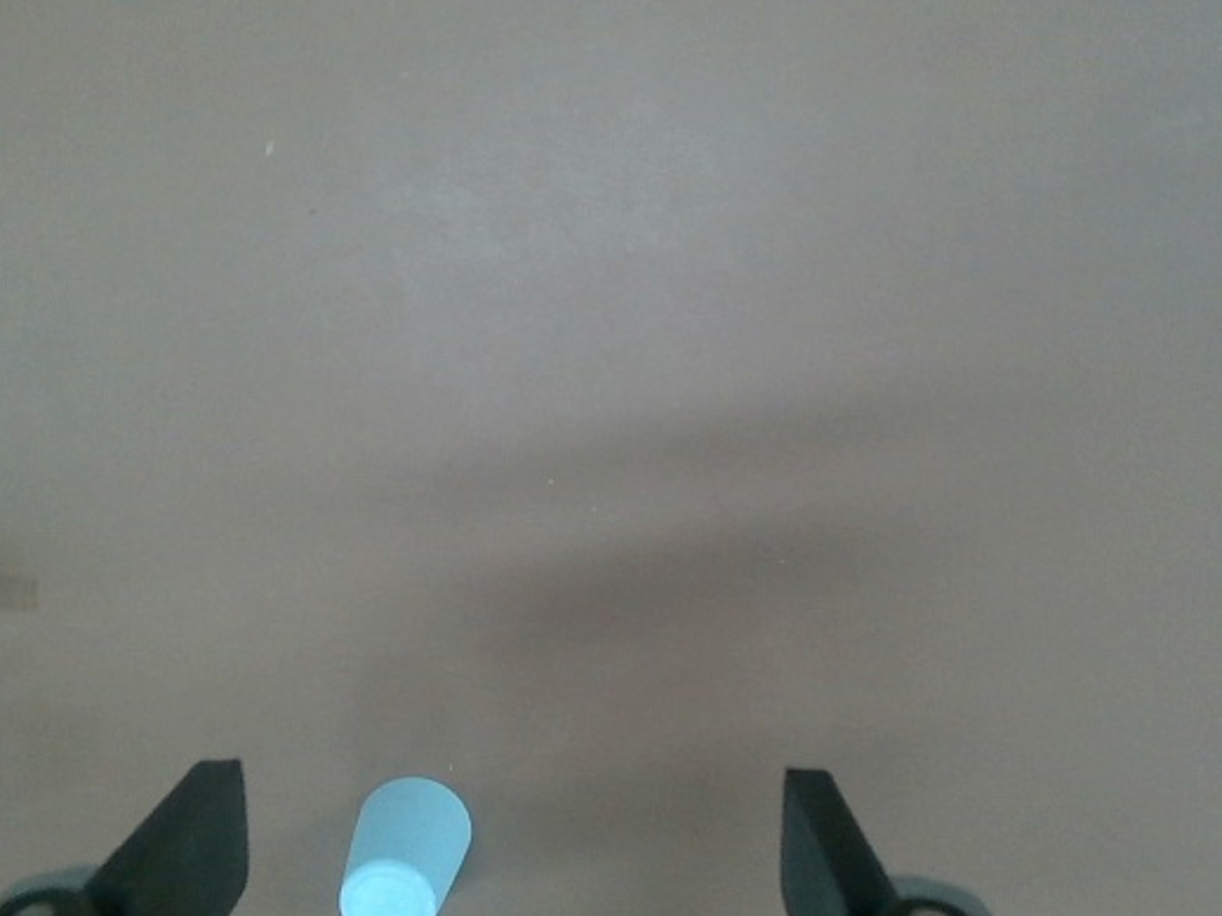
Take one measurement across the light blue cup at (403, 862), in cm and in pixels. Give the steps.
True size ≈ 6.5 cm
Endpoints: (349, 849), (454, 875)
Apparent size = sqrt((454 - 349)^2 + (875 - 849)^2) = 108 px
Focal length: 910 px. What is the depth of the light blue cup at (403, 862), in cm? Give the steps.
Distance = focal length * true size / apparent size = 910 * 6.5 / 108 = 54.8 cm
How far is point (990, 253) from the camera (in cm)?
54.3
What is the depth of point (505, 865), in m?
0.611
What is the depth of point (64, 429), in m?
0.566
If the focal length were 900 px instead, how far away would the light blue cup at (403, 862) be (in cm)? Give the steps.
Distance = focal length * true size / apparent size = 900 * 6.5 / 108 = 54.2 cm
